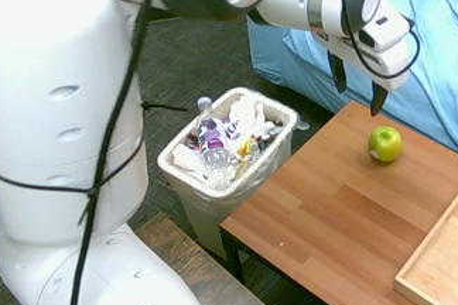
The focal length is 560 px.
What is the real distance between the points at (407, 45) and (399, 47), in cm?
1.6
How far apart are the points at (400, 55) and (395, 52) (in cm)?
1.2
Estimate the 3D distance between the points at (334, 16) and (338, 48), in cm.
22.3
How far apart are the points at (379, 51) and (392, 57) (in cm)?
2.1
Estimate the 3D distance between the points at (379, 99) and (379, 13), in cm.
16.6
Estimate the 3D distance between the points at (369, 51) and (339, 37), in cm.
7.1
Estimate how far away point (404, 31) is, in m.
0.832
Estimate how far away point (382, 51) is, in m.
0.832
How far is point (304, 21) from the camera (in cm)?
75.5
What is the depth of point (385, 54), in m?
0.831
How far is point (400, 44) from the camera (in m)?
0.842
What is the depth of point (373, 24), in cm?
82.7
